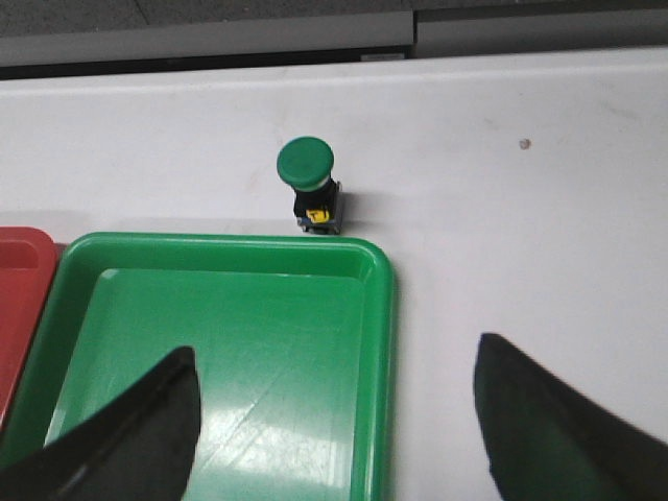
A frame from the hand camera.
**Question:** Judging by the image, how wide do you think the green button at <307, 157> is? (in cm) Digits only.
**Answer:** 3.6

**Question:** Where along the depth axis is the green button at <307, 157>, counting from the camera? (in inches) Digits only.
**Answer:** 13.2

